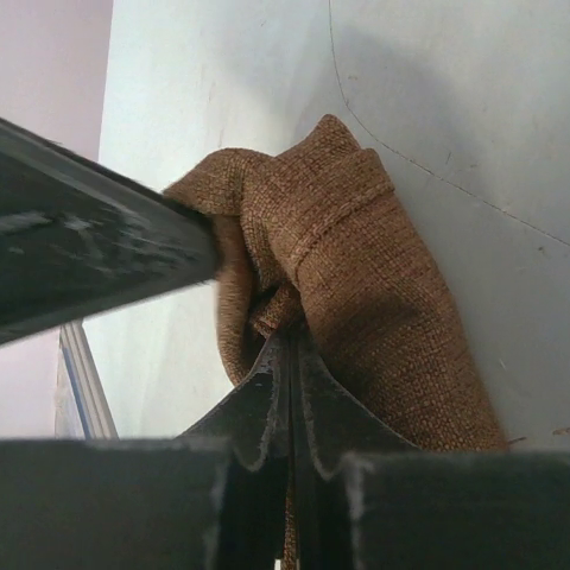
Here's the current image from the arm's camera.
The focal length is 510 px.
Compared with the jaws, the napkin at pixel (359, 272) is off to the right.
